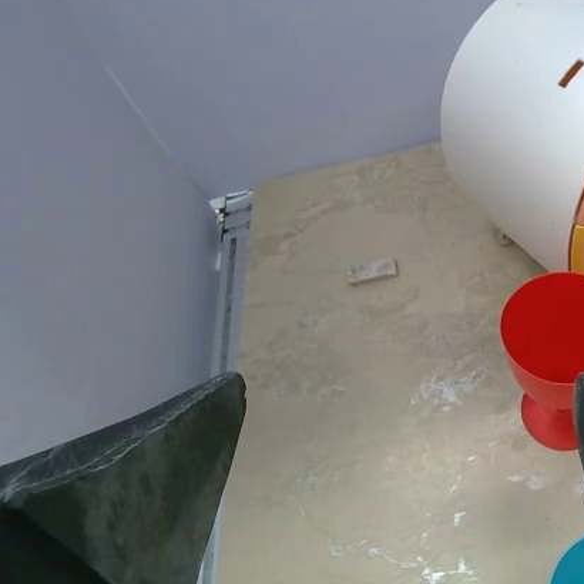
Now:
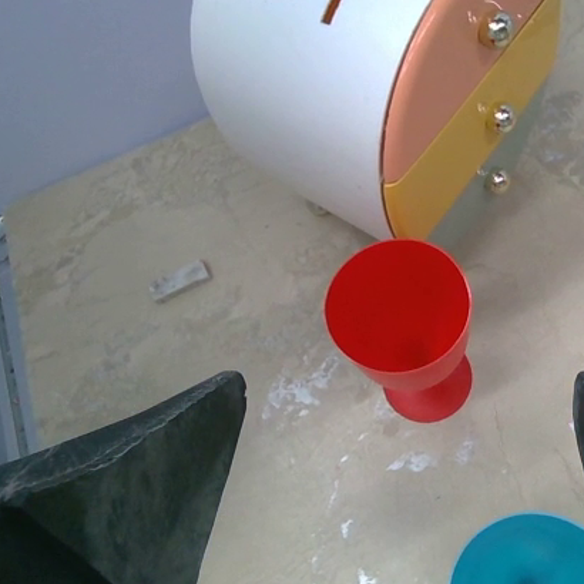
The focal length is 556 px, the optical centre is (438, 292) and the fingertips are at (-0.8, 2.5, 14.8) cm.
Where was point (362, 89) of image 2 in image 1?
[578, 142]
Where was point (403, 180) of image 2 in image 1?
out of view
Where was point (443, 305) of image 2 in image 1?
out of view
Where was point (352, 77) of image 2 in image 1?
[572, 132]
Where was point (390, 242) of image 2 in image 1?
[570, 274]
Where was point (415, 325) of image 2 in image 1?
[569, 354]
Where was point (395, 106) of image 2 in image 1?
out of view
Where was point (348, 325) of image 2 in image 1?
[515, 335]
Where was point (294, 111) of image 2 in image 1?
[514, 151]
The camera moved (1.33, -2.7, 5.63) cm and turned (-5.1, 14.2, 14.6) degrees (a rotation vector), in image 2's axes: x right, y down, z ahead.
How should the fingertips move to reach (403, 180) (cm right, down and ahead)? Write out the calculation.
Same point in image 1: out of view, so can't triangulate
Depth ≈ 34.4 cm
Right of the camera = (x − centre x) × depth / focal length = (403 − 438) × 34.4 / 556 = -2.2 cm
Down from the camera = (y − centre y) × depth / focal length = (180 − 292) × 34.4 / 556 = -6.9 cm
From the fingertips = (right, down, depth) − fingertips = (-2.2, -6.9, 34.4) − (-0.8, 2.5, 14.8) = (-1.4, -9.4, 19.6) cm
If I closed now, would that point be between the fingertips? no
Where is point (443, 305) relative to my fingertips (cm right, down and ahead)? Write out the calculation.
Same point in image 1: out of view, so can't triangulate
Depth ≈ 36.4 cm
Right of the camera = (x − centre x) × depth / focal length = (443 − 438) × 36.4 / 556 = 0.3 cm
Down from the camera = (y − centre y) × depth / focal length = (305 − 292) × 36.4 / 556 = 0.9 cm
From the fingertips = (right, down, depth) − fingertips = (0.3, 0.9, 36.4) − (-0.8, 2.5, 14.8) = (1.1, -1.6, 21.6) cm
If I closed now, would that point be between the fingertips? no
